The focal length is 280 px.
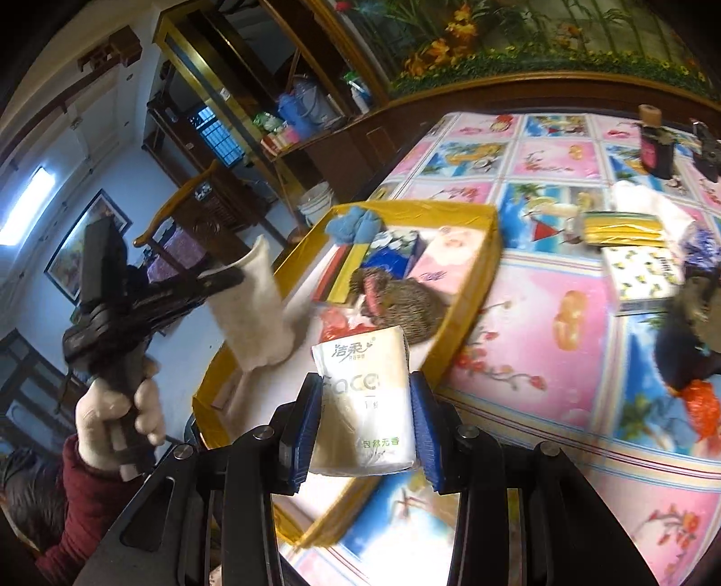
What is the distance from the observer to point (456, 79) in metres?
0.91

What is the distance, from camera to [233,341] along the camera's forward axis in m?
0.27

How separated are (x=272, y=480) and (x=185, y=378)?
8.180ft

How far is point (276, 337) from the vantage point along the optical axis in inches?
11.51

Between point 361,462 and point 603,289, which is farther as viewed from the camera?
point 603,289

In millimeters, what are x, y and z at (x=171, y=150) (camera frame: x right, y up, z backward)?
(-2947, 2403, -2977)

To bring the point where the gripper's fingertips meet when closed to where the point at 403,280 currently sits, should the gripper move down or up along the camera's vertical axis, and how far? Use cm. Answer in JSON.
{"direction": "up", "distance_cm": 6.2}

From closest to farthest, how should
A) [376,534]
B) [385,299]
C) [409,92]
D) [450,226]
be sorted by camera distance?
[376,534], [385,299], [450,226], [409,92]

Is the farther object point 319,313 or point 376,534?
point 319,313

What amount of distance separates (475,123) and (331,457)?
2.127 feet

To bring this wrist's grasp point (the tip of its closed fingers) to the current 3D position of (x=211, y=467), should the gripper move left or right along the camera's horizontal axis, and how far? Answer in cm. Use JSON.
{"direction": "left", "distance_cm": 4.7}

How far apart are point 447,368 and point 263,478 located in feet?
0.59

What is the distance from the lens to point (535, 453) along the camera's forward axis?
0.07 metres

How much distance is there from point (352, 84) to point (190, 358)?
2426 millimetres

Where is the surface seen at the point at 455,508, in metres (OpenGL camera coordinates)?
(0.059, -0.132, -0.147)

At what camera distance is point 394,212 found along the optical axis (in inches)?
13.06

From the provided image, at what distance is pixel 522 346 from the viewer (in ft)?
0.64

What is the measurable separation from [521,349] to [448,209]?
0.530ft

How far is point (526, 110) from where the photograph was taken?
0.44 metres

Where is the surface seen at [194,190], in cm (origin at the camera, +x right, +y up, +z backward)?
(-62.4, 43.0, -81.3)

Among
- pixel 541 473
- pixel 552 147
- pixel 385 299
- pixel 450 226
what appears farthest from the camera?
pixel 552 147

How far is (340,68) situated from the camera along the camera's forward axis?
1130mm

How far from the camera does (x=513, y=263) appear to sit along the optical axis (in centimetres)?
24.6

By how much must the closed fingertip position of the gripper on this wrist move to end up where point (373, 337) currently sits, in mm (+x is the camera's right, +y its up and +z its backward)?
(2, 24, -7)

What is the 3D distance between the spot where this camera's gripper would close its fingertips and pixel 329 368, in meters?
0.02

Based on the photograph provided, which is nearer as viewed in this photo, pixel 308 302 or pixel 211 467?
pixel 211 467

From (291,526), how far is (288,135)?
1.98 metres
